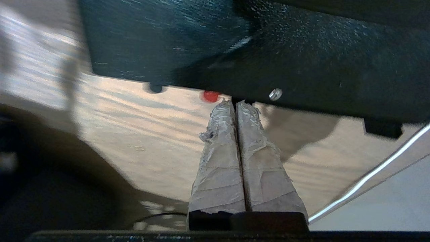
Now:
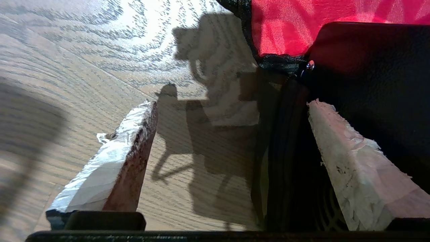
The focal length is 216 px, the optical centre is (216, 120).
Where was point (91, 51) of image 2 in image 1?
out of view
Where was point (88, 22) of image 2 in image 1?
out of view
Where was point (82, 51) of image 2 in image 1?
out of view
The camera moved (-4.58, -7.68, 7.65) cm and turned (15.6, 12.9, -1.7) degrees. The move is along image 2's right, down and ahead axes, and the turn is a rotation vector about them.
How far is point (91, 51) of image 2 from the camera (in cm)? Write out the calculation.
In image 1: out of view, so can't triangulate
Depth ≈ 17.4 cm
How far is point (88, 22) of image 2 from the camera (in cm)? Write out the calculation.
In image 1: out of view, so can't triangulate
Depth ≈ 16.5 cm
